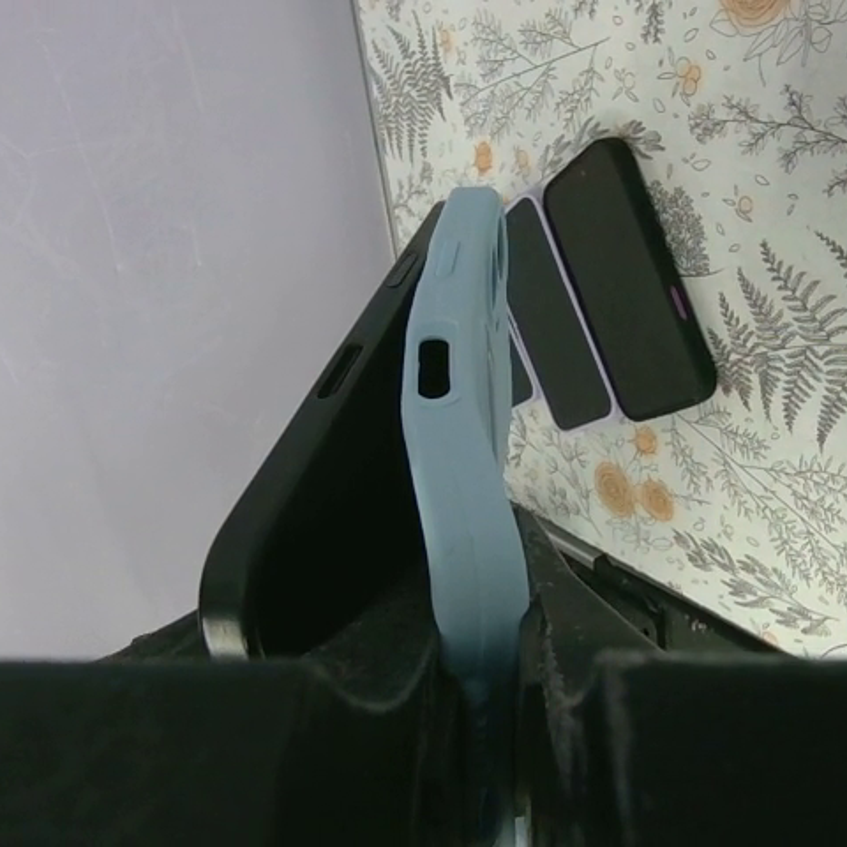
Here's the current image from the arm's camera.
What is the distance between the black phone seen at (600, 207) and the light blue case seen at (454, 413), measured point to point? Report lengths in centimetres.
Estimated: 33 centimetres.
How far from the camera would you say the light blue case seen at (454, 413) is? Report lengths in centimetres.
Depth: 12 centimetres.
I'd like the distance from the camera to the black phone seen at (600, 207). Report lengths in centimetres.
Roughly 42 centimetres.
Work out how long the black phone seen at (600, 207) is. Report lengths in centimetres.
15 centimetres or so.
